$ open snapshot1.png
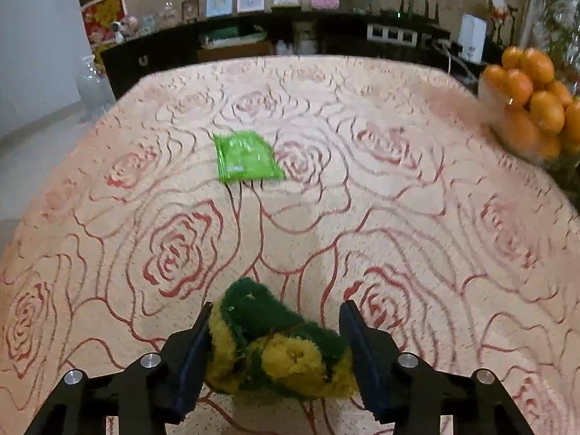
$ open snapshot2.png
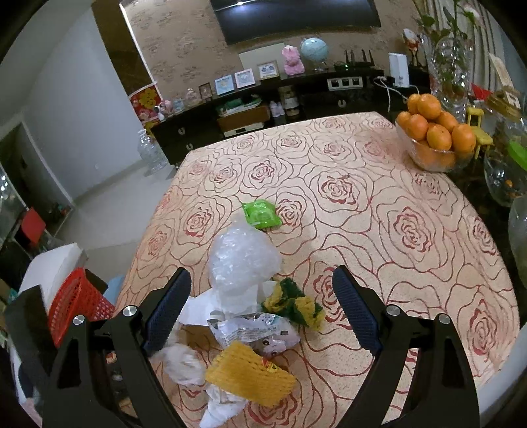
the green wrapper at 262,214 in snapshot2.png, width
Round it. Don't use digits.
five centimetres
